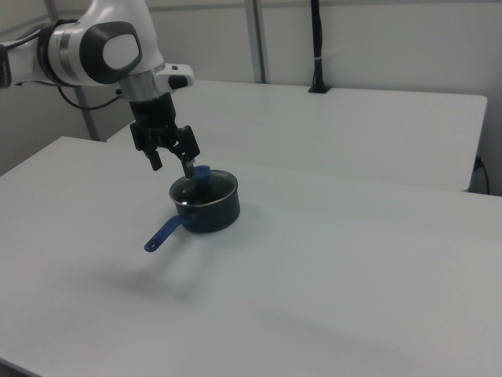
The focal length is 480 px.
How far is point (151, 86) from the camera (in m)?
0.814
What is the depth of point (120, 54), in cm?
72.6
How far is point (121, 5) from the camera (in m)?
0.741
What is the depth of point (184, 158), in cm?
88.5
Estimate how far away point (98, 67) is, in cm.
70.8
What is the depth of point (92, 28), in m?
0.701
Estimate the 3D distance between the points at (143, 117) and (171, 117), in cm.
5.1
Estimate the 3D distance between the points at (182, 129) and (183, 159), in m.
0.061
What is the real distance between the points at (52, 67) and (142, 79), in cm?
14.1
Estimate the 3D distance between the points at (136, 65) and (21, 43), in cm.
17.3
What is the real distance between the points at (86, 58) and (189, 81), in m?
0.189
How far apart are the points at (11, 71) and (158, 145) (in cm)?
28.5
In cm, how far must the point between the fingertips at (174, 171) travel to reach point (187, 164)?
6.0
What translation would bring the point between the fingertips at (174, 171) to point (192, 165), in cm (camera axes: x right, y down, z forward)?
4.1, -1.0, -4.3
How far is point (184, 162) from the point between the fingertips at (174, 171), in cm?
6.0
